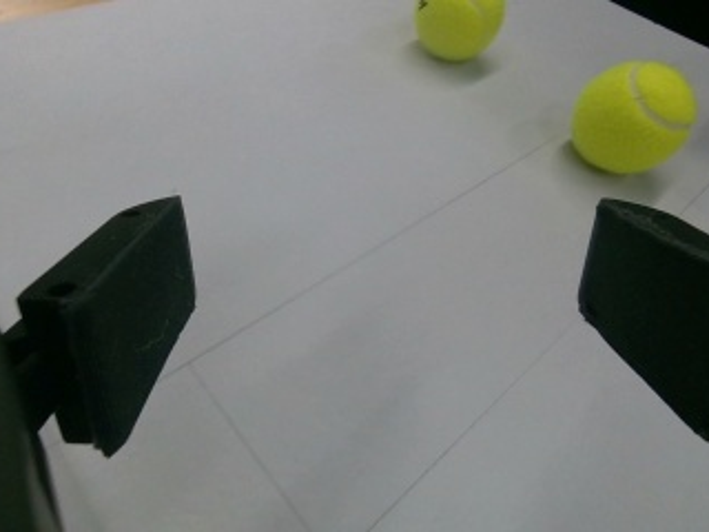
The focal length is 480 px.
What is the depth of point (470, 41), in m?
0.347
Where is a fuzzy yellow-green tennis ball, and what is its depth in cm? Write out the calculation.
Location: (634, 105)
Opposite edges: (634, 63), (634, 171)
Apparent size = 171 - 63 = 108 px
Physical size ≈ 6.3 cm
Depth = focal length × physical size / apparent size = 480 × 6.3 / 108 = 28.0 cm
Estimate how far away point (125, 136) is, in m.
0.270
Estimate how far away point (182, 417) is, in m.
0.180
